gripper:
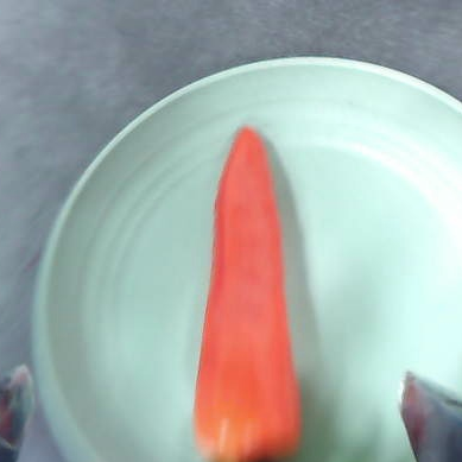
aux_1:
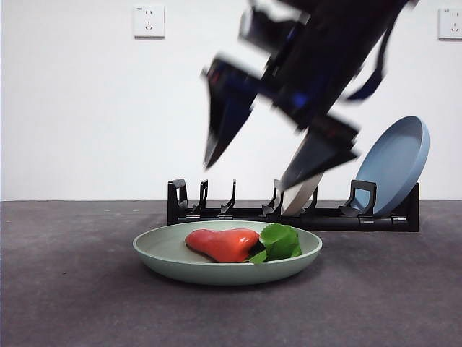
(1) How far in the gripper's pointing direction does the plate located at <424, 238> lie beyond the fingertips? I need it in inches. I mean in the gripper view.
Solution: 3.5
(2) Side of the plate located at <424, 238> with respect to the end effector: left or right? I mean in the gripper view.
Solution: right
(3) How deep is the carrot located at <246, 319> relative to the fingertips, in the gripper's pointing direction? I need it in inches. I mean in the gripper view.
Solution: 2.2
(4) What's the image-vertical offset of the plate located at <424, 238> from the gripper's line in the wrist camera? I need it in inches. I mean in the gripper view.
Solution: up by 0.5
